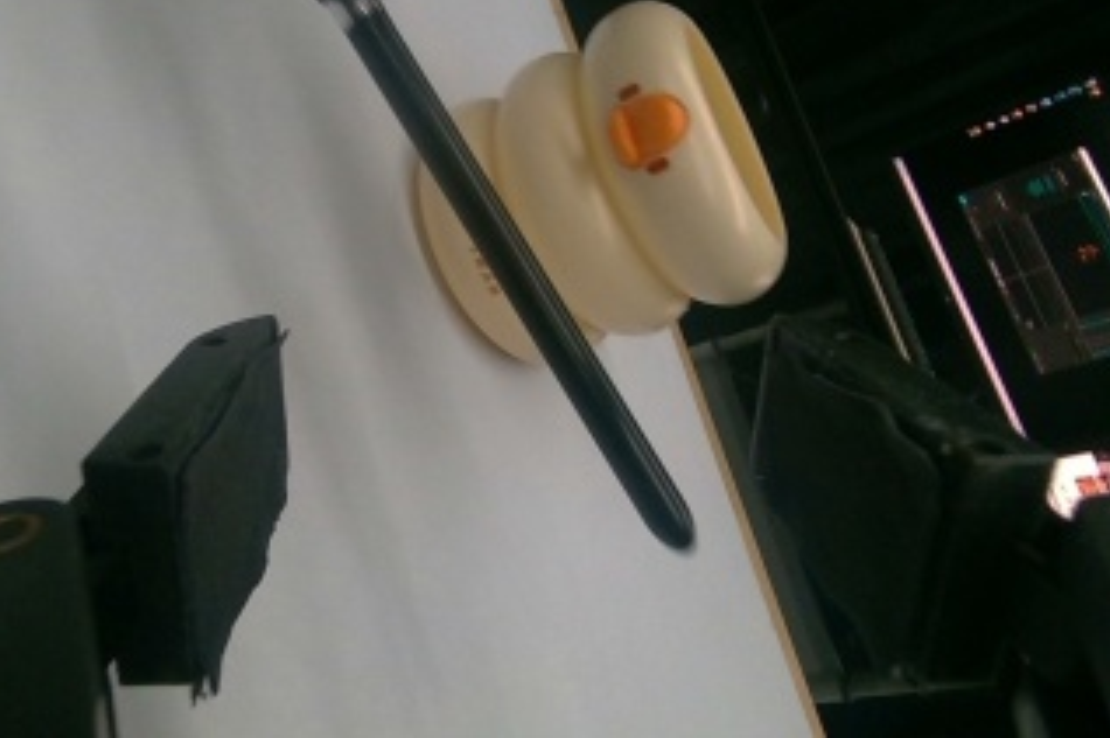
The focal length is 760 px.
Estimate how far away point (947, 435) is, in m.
0.068
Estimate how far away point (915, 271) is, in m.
1.634
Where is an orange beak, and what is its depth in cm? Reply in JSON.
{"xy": [649, 124], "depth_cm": 20.7}
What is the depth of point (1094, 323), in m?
1.428
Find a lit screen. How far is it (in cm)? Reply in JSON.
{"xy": [1069, 250], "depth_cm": 145.6}
